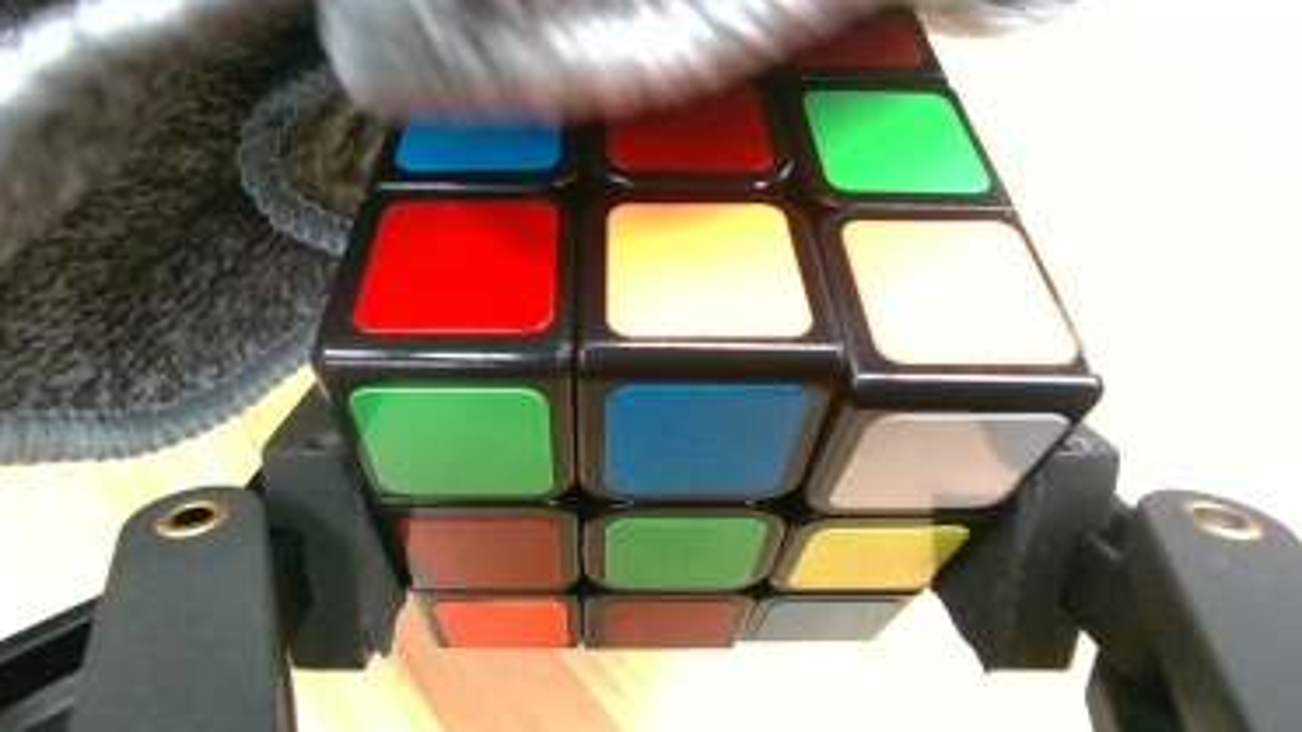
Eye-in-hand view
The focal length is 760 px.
Give your best guess for how wide the scrambled multicoloured puzzle cube is. Report lengths in cm.
5.8

How far off is the scrambled multicoloured puzzle cube from whoever took this picture (cm)?
5.7

